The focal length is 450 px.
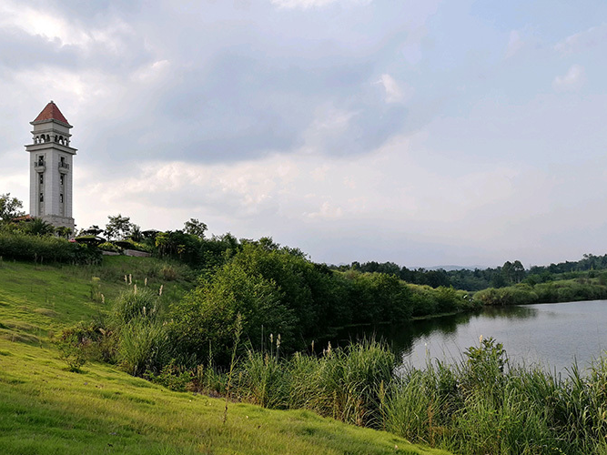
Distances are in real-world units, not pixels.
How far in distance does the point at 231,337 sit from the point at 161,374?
521 centimetres

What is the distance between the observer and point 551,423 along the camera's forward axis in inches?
401

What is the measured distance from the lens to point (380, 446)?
8.42 metres

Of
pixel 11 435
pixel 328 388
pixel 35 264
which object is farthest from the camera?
pixel 35 264

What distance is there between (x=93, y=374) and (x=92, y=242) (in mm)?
30606

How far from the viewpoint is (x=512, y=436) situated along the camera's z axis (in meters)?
8.75

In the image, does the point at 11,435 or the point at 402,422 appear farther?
the point at 402,422

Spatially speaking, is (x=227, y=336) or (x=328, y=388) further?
(x=227, y=336)

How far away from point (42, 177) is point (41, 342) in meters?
64.4

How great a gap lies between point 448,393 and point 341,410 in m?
2.70

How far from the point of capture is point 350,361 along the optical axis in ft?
40.6

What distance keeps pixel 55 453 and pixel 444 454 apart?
685 cm

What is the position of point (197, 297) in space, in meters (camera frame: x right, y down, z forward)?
(-4.65, 3.08, 19.94)

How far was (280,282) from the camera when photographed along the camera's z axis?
112 ft

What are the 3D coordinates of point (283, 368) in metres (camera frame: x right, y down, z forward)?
(-0.62, 4.33, 13.94)

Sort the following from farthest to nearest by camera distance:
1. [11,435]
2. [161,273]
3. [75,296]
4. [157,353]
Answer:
1. [161,273]
2. [75,296]
3. [157,353]
4. [11,435]

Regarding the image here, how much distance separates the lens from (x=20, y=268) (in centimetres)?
2881

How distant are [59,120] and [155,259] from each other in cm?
4012

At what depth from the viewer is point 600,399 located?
10.00 m

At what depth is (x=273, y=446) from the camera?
7207mm

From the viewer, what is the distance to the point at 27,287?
23405 millimetres

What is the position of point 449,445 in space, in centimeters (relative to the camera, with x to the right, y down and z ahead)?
(302, 452, 944)
